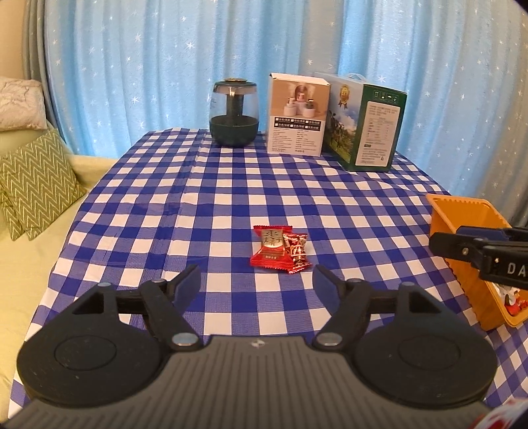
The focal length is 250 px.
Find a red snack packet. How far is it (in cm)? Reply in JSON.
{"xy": [272, 255], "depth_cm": 28.6}
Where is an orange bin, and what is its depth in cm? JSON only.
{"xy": [451, 212], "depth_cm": 34.8}
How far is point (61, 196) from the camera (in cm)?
82.0
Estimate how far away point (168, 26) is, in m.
0.668
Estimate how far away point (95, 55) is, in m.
0.755
